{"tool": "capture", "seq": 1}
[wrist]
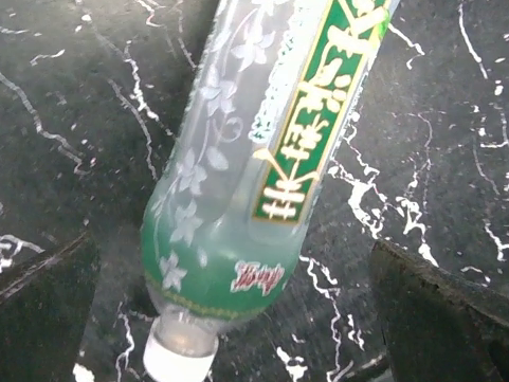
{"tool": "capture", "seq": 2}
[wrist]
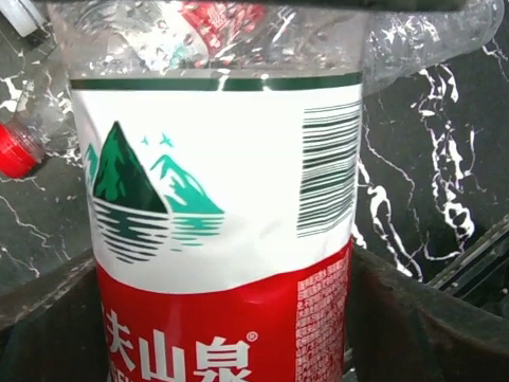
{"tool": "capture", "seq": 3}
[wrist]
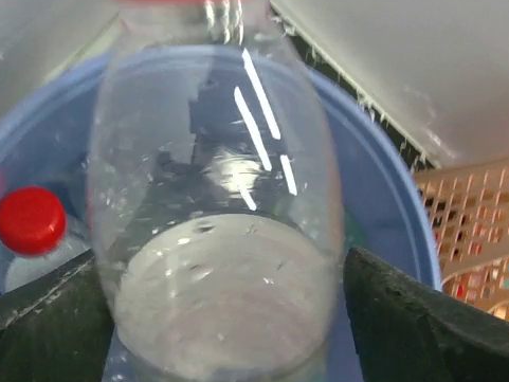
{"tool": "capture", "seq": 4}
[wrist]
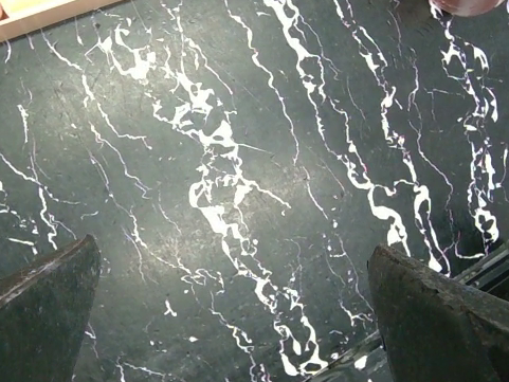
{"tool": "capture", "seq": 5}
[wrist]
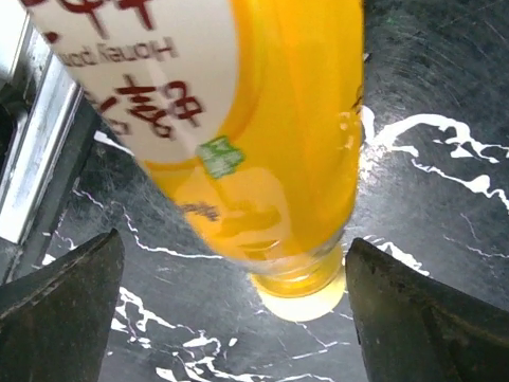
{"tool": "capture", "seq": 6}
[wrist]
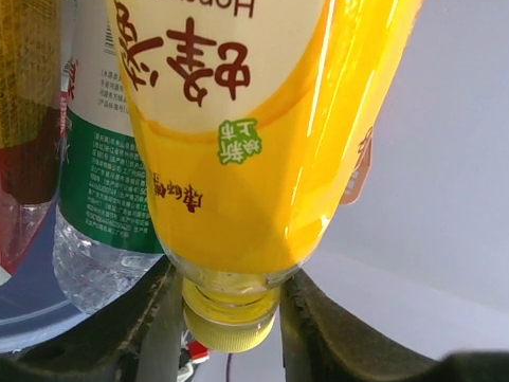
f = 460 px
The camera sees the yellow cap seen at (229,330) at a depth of 0.119 meters.
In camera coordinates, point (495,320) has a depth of 0.990 meters.
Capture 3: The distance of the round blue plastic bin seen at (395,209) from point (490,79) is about 0.345 meters.
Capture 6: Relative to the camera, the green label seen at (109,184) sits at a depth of 0.137 meters.
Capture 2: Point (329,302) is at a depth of 0.100 meters.
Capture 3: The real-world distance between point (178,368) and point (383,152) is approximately 0.177 meters.
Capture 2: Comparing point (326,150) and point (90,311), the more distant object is point (90,311).
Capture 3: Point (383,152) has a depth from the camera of 0.250 meters.
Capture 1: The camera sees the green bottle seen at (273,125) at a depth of 0.147 meters.
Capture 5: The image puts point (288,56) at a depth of 0.068 meters.
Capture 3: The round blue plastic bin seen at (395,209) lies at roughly 0.260 meters from the camera.
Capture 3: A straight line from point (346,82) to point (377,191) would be 0.362 meters long.
